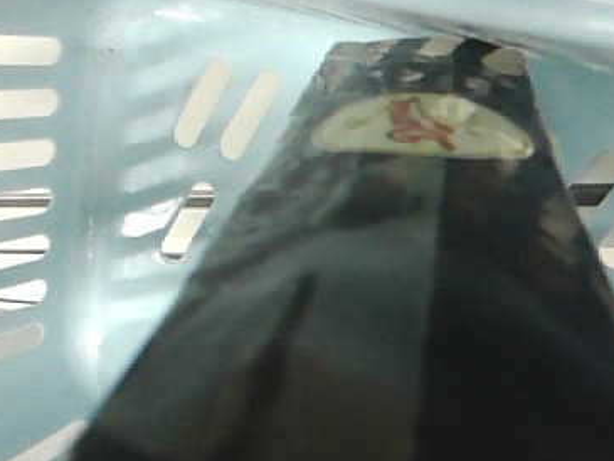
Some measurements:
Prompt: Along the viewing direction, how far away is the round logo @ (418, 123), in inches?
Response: I'd say 5 in.

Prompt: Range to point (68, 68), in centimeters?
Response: Approximately 27 cm.

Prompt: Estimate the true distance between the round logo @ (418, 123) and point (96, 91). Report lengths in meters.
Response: ~0.18 m

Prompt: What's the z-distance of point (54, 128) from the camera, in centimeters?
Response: That's 27 cm.

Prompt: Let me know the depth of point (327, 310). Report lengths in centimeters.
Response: Estimated at 8 cm.

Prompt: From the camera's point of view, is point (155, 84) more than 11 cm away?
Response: Yes

